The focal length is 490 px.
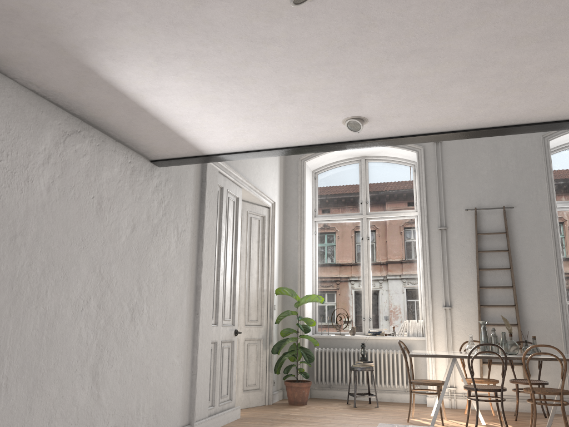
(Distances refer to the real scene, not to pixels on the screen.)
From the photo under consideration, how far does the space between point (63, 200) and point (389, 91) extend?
2.22 m

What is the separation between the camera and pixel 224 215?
5.82 meters

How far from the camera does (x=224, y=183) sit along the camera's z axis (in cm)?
588

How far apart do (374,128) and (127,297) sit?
230 cm

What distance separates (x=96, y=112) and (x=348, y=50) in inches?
70.5

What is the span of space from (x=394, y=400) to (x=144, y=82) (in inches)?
239

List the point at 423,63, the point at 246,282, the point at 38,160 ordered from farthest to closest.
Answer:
the point at 246,282 > the point at 38,160 > the point at 423,63

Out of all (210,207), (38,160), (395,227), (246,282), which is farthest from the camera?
(395,227)

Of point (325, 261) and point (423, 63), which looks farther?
point (325, 261)

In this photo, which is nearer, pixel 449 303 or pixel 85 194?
pixel 85 194

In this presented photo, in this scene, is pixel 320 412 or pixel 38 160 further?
pixel 320 412

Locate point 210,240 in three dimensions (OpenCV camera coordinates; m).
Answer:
(-0.81, 0.25, 5.40)

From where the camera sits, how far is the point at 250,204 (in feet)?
23.4

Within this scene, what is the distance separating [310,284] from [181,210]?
3.74 metres

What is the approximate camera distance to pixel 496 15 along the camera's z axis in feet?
7.42

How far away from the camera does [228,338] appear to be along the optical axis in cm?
577

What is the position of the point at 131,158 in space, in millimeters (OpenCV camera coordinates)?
(-1254, -483, 4036)

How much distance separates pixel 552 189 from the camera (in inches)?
275

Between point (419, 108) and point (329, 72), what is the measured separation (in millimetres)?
779

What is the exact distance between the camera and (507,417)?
239 inches

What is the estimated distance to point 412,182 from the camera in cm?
812

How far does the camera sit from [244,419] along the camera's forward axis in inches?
227

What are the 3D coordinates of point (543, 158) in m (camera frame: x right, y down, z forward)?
(3.73, -0.85, 7.11)
